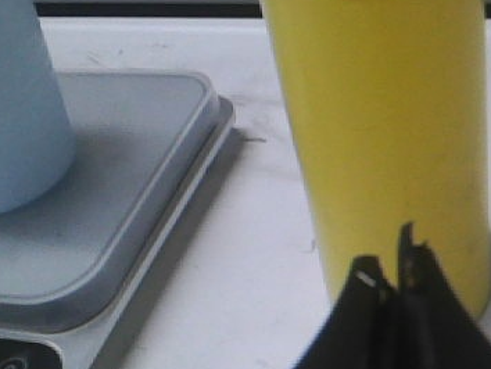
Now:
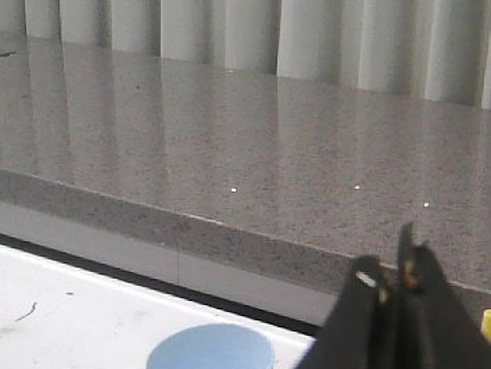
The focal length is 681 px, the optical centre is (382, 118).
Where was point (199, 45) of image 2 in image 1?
out of view
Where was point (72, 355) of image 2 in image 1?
out of view
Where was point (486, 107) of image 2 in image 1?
out of view
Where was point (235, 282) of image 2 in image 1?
out of view
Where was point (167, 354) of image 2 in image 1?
out of view
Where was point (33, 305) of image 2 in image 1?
out of view
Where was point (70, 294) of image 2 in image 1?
out of view
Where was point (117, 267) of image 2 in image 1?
out of view
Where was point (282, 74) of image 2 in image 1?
out of view
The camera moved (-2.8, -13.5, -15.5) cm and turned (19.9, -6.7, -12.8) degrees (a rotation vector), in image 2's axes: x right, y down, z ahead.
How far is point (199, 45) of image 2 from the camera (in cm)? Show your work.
Match in image 1: out of view, so can't triangulate
Depth by eye ≈ 144.5 cm
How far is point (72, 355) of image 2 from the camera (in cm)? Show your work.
Match in image 1: out of view, so can't triangulate
Depth by eye ≈ 60.7 cm
